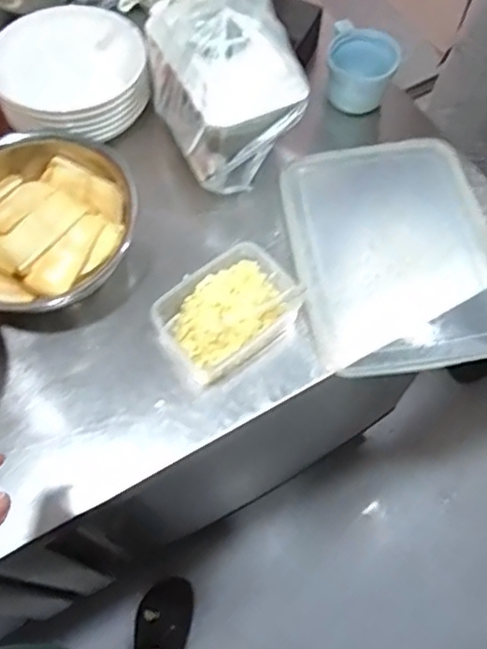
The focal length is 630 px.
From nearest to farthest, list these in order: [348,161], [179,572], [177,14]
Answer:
1. [177,14]
2. [348,161]
3. [179,572]

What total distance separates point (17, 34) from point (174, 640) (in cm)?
104.4

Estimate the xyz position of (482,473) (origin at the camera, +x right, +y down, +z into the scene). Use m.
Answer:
(0.518, 0.324, 1.395)

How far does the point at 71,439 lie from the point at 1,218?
0.24 metres

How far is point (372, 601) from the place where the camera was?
1.31 m

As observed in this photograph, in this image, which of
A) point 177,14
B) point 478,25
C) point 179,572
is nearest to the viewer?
point 177,14

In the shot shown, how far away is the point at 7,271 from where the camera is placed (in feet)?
2.14

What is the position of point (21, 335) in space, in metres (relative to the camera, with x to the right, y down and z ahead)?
(-0.235, 0.012, 0.668)

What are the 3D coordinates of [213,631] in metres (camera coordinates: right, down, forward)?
(-0.060, 0.613, 1.273)

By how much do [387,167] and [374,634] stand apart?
969 mm

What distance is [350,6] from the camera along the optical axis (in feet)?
7.17

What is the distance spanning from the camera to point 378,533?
4.455 ft

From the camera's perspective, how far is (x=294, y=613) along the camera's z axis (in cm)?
130.0

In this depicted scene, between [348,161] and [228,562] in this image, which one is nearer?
[348,161]

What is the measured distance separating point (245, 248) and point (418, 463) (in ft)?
2.97

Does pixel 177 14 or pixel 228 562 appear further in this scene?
pixel 228 562

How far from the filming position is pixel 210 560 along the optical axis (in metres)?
1.33

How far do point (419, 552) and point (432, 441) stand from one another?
0.776 ft

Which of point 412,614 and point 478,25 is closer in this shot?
point 478,25

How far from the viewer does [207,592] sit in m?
1.30

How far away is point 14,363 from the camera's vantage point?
65.3 cm

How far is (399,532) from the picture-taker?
135.8 cm

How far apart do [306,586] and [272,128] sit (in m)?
1.00
